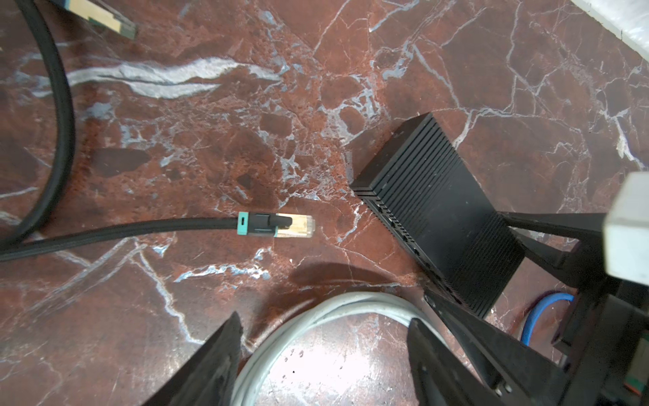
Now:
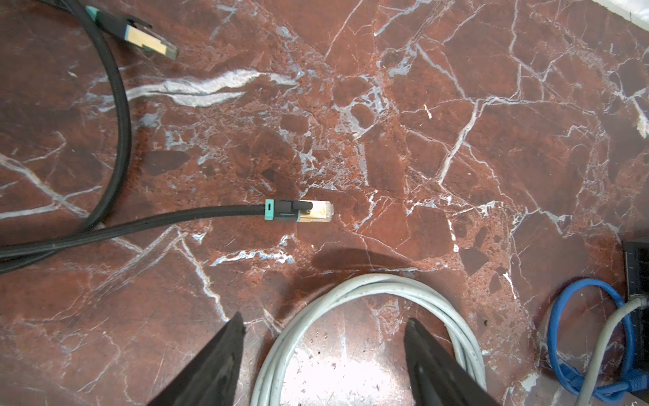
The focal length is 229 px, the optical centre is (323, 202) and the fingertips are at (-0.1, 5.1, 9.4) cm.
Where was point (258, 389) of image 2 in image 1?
out of view
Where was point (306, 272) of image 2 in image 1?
[282, 288]
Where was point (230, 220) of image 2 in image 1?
[198, 231]
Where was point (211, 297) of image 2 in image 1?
[174, 316]
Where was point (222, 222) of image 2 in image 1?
[188, 233]
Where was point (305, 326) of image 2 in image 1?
[284, 344]
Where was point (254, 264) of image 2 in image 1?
[224, 280]
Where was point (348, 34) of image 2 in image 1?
[340, 27]
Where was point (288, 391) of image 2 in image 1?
out of view
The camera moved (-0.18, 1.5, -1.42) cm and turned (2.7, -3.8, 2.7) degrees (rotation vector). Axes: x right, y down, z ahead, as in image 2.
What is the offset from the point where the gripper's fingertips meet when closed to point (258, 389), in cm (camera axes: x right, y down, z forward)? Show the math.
In image 1: out of view, so can't triangulate
Depth ≈ 14.4 cm
Right of the camera ≈ -4.1 cm
Down from the camera ≈ 11.1 cm
Offset = (right, down, depth) − fingertips = (-4.1, 11.1, 14.4) − (-0.1, 5.1, 9.4) = (-4.0, 6.0, 5.0) cm
Between the fingers? no
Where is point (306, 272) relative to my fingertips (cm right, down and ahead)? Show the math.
In image 1: (282, 288)
Lens distortion: small
Without the rotation = (282, 288) rotated by (-2.7, 3.8, -2.7) degrees = (301, 301)
Shift in y = 301 − 272 = 29 px
Pixels from centre = 301 − 202 = 99 px
Depth = (focal length × move down − pixels from centre × move ahead) / shift = (229 × 1.5 − 99 × (-1.42)) / 29 = (343.5 − (-140.58)) / 29 = 484.08 / 29 = 16.7 cm
Right of the camera ≈ -1.2 cm
Down from the camera ≈ 4.8 cm
Offset = (right, down, depth) − fingertips = (-1.2, 4.8, 16.7) − (-0.1, 5.1, 9.4) = (-1.1, -0.3, 7.3) cm
Between the fingers? no
